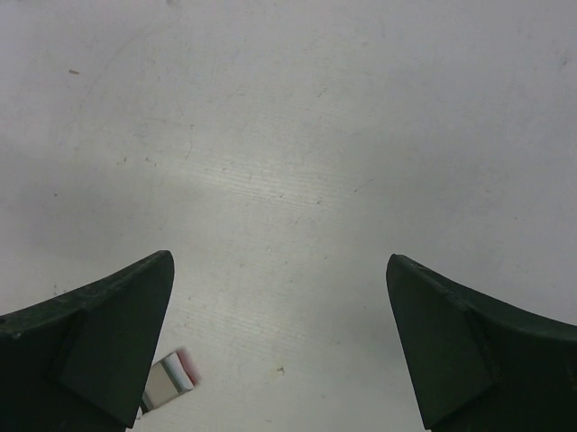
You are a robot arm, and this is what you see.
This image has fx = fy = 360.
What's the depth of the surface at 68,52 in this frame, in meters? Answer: 0.374 m from the camera.
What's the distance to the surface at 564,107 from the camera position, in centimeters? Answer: 31.9 cm.
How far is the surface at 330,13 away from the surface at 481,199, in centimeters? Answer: About 22.9 cm, straight-line.
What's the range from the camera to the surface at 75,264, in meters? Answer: Close to 0.363 m.
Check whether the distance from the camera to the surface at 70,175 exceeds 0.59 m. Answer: No
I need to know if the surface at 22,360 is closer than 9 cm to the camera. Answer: Yes
